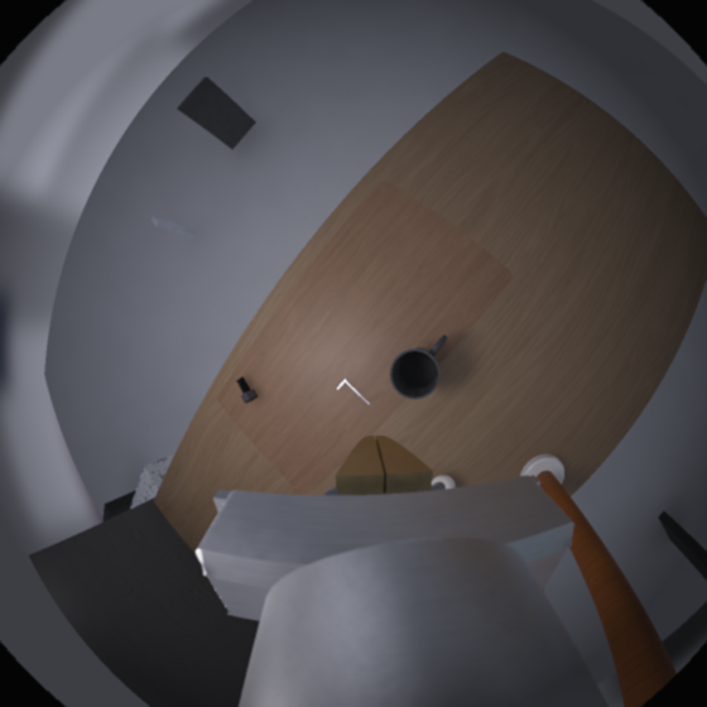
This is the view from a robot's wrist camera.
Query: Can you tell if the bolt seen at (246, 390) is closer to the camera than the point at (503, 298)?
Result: No
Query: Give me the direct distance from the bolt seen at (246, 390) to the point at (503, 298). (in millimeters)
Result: 531
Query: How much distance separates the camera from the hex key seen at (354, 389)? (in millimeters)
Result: 518
